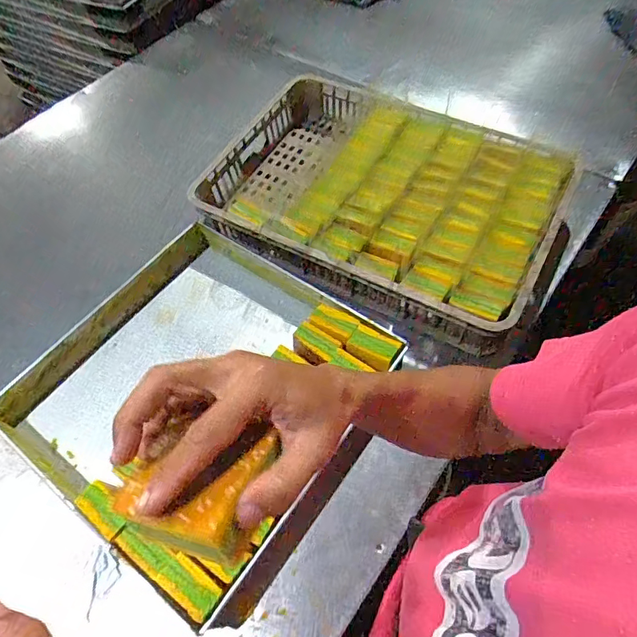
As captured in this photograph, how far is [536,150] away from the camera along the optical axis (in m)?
0.85

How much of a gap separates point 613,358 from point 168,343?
0.65 m

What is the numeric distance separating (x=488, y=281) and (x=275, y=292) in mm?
362

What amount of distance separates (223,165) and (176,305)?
303 mm

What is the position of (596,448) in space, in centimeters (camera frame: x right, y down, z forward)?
(16.7, 7.8, 27.1)

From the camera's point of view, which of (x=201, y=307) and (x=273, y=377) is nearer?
(x=273, y=377)

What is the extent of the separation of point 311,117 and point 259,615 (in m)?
0.93

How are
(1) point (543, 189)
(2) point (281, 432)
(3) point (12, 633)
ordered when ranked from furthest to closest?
(1) point (543, 189), (2) point (281, 432), (3) point (12, 633)

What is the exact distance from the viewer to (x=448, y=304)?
67.6 centimetres

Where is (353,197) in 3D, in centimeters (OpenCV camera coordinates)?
(6.2, -21.6, 80.7)

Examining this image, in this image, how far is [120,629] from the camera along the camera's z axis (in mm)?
570

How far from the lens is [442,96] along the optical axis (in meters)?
1.10

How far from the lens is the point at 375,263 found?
0.72 m

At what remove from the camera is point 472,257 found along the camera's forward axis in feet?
2.37

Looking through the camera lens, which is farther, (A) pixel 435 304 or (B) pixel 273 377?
(A) pixel 435 304

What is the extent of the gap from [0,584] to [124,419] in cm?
55.5

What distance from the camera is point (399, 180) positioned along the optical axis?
0.80m

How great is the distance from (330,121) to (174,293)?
52.2 centimetres

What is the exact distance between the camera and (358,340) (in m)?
0.68

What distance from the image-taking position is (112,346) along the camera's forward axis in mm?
769

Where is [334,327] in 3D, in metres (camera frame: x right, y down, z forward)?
(0.024, 0.014, 0.688)

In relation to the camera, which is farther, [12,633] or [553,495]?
[553,495]

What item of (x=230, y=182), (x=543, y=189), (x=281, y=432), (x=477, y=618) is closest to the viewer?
(x=281, y=432)
